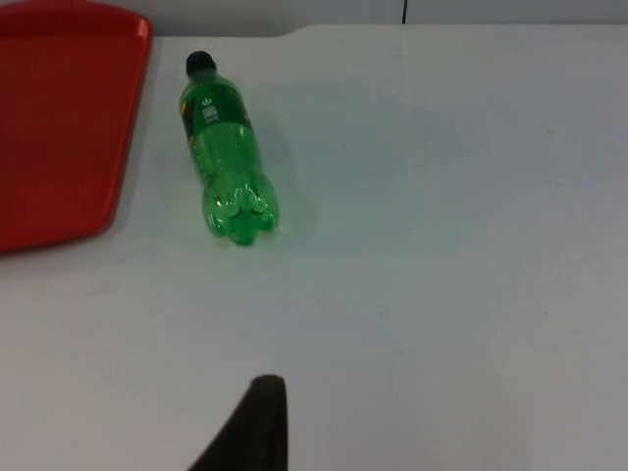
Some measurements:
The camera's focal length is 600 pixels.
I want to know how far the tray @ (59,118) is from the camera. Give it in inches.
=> 24.1 in
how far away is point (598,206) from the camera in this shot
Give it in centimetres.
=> 52.8 cm
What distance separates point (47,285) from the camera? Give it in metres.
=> 0.481 m
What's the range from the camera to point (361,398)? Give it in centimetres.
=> 41.4 cm
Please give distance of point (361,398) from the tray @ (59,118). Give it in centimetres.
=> 42.4 cm
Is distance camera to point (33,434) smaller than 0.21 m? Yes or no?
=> No
